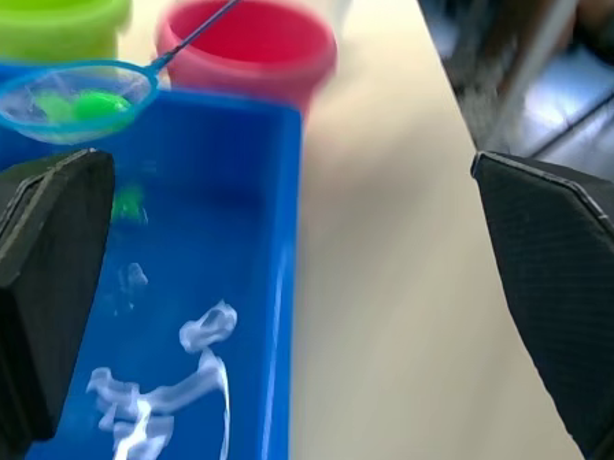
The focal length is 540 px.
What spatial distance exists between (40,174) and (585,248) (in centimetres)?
7.3

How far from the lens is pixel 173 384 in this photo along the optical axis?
0.243 metres

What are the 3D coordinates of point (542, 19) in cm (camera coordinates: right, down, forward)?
(45.0, -40.5, 104.7)

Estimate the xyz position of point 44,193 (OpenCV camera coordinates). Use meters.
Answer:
(-0.034, -0.005, 0.067)

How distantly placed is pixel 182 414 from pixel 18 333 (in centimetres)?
19.0

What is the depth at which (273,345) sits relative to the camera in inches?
8.01

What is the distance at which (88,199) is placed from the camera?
81 millimetres

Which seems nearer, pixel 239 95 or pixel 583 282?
pixel 583 282

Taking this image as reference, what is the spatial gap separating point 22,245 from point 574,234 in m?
0.069

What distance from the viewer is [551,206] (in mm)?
78

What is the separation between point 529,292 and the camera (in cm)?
8.6

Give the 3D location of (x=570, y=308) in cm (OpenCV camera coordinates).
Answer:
(3.6, 1.1, 7.7)

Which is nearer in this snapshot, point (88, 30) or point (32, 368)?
point (32, 368)

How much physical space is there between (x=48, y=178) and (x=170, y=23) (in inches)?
12.23

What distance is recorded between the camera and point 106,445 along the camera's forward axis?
0.723ft

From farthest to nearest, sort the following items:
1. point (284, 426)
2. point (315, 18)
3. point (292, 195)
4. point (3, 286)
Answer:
point (315, 18), point (292, 195), point (284, 426), point (3, 286)

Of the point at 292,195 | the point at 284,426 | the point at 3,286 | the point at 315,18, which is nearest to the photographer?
the point at 3,286

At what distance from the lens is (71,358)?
2.93 inches

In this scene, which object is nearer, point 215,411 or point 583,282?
point 583,282

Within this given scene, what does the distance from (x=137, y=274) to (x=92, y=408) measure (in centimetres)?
7.5

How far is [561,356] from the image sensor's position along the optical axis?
3.14 inches

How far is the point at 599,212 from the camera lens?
0.071 m

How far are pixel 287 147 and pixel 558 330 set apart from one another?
0.709 feet
